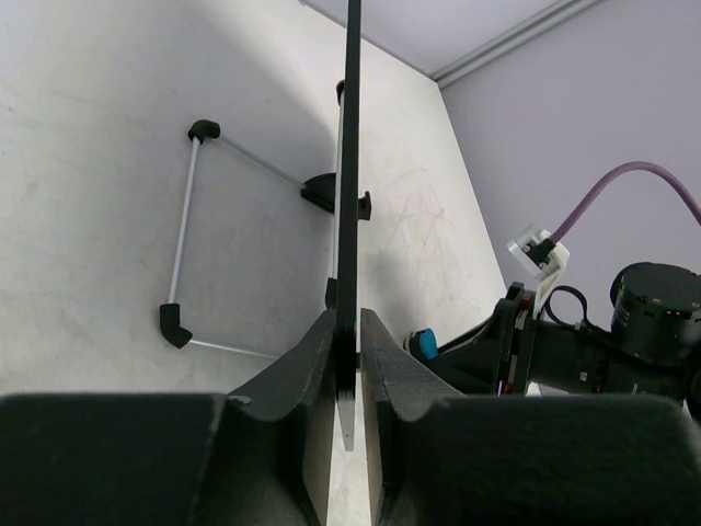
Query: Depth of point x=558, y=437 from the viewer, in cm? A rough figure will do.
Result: Roughly 3 cm.
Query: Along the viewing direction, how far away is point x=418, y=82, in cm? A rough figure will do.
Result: Around 73 cm.
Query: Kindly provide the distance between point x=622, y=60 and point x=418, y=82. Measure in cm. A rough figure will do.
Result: Straight line: 33 cm.
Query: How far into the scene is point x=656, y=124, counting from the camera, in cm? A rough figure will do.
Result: Point x=656, y=124 sits about 68 cm away.
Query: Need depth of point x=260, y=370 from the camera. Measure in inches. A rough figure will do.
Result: About 4 in from the camera.
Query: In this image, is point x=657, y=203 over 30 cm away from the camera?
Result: yes
